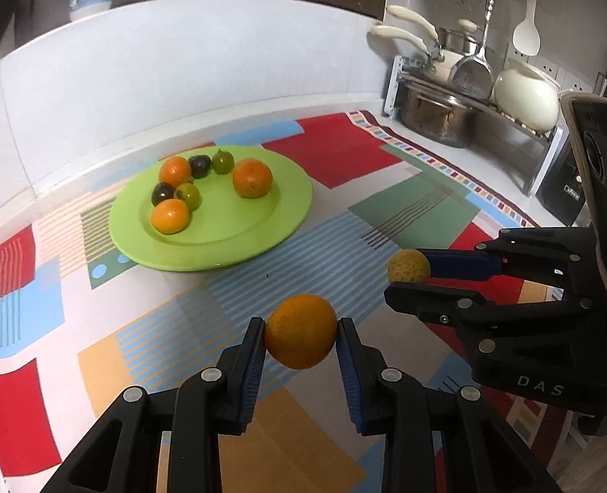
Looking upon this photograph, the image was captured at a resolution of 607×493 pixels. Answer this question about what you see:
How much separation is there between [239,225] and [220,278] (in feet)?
0.20

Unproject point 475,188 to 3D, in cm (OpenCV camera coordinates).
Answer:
(28.8, -10.0, 37.4)

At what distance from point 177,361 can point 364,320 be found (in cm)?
13.7

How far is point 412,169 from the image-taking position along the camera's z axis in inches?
15.14

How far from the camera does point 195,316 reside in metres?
0.18

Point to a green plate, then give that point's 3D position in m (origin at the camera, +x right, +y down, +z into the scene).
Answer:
(235, 239), at (-0.058, -0.006, 0.223)

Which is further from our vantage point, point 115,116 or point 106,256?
point 115,116

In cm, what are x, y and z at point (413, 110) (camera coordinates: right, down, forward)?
(24.6, -30.6, 50.7)

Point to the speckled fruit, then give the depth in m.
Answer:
(408, 266), 0.142 m

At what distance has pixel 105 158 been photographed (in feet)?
0.88

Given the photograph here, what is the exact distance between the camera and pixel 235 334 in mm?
173

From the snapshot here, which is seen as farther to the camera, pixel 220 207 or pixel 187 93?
pixel 187 93

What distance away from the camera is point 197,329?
173mm

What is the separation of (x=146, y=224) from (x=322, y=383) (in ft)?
0.71

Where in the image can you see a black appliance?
(561, 187)

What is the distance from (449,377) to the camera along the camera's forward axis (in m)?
0.16

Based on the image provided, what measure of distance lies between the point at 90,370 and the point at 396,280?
22.0 centimetres

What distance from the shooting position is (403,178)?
356mm

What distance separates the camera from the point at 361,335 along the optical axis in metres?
0.18

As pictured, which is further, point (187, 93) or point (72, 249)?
point (187, 93)
